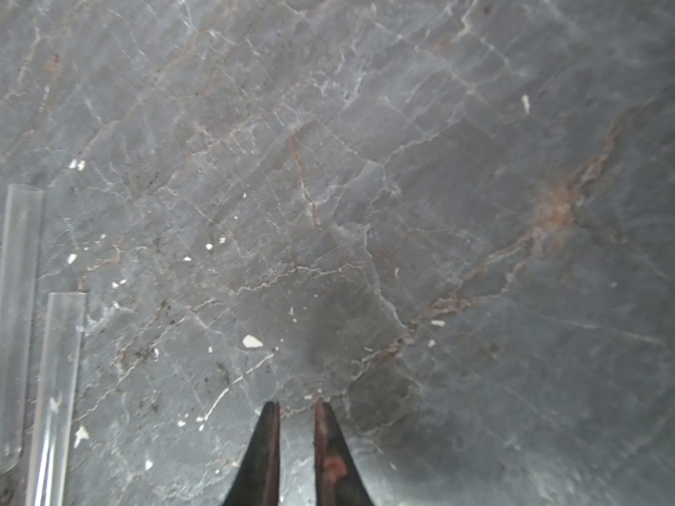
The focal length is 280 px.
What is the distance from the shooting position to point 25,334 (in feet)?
0.48

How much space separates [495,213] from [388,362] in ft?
0.20

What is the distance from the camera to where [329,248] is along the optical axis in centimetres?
11.7

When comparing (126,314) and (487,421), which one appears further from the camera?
(126,314)

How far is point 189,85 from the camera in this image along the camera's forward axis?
0.14 meters

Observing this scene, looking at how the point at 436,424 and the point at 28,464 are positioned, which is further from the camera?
the point at 28,464

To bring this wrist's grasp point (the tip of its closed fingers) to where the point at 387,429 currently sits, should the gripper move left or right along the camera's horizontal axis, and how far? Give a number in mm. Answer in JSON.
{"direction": "right", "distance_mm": 29}

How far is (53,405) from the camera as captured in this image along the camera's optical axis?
137 millimetres

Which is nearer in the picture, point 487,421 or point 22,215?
point 487,421

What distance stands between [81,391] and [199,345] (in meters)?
0.08

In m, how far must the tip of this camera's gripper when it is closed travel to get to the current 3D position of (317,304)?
0.04

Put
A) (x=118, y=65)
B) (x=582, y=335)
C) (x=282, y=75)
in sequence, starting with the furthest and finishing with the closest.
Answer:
1. (x=118, y=65)
2. (x=282, y=75)
3. (x=582, y=335)

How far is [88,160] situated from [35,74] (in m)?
0.09

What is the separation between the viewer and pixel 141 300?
13.3 cm

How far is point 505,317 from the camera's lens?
0.341ft

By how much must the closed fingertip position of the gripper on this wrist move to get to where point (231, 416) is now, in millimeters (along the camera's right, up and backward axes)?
(-35, -16, -24)

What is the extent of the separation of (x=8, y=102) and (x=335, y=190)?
0.800ft

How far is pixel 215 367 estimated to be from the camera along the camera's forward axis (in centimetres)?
12.2

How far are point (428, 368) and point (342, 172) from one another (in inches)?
3.04

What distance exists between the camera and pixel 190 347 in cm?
12.5

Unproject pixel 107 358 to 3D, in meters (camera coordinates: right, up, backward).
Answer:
(-0.120, -0.051, -0.133)

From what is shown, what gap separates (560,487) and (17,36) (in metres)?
0.37

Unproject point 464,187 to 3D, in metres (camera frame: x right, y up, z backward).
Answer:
(0.045, 0.022, -0.110)

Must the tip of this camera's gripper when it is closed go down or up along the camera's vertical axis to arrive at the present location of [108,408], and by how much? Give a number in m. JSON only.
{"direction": "down", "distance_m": 0.024}

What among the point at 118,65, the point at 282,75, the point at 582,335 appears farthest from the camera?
the point at 118,65

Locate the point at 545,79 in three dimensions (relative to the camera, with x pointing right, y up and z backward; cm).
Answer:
(7.1, 5.6, -10.8)

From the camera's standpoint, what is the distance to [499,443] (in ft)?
0.33
